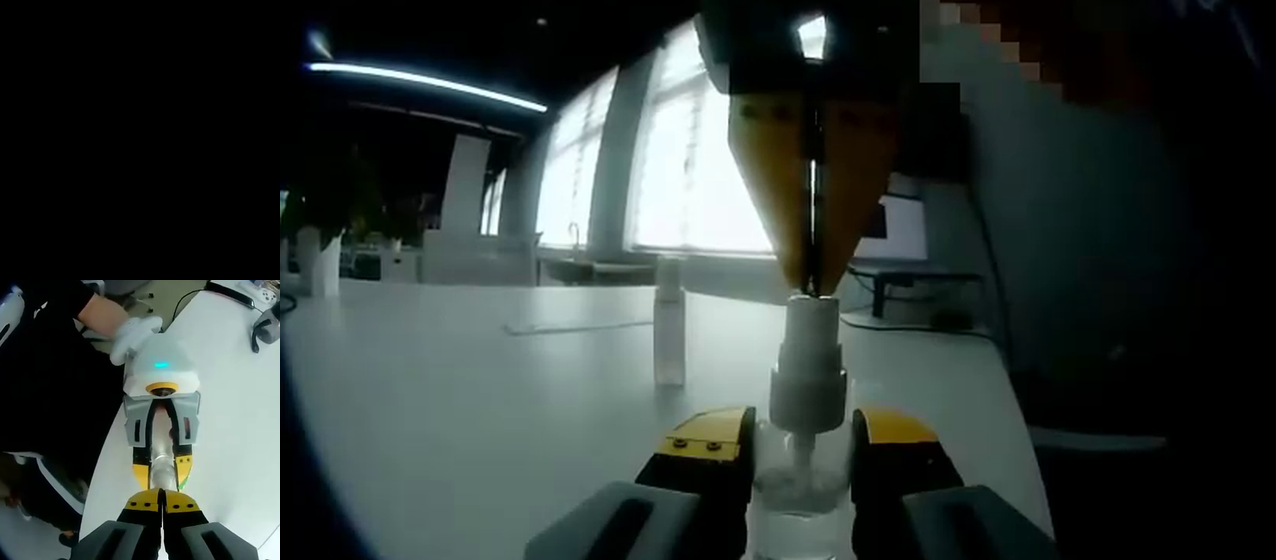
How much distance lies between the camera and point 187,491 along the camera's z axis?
214mm

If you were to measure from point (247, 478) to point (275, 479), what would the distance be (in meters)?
0.102

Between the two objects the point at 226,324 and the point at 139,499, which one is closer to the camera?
the point at 139,499

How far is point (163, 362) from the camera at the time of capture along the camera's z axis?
92 millimetres

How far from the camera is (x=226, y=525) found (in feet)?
0.618

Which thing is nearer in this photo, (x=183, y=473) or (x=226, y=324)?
(x=183, y=473)

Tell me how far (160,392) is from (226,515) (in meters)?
0.294

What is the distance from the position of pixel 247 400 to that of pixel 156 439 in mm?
193

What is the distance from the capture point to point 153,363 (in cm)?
9.3

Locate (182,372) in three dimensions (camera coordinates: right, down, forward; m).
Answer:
(0.030, -0.035, 0.091)

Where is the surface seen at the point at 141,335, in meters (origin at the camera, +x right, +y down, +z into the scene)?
(-0.002, -0.071, 0.098)

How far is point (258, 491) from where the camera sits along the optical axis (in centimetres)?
17.9

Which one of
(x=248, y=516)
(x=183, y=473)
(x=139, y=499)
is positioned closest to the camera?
(x=139, y=499)

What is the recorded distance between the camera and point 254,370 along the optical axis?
19.5cm

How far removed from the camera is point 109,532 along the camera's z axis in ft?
0.155

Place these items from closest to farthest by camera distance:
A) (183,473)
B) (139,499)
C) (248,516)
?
(139,499)
(183,473)
(248,516)

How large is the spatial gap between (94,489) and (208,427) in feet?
0.843

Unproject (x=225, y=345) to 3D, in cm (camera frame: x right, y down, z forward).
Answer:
(16.8, -16.1, 20.9)

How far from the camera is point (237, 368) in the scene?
0.666 ft

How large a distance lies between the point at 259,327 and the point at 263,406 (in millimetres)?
196

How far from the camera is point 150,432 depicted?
6.51 inches

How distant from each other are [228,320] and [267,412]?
23.9 cm
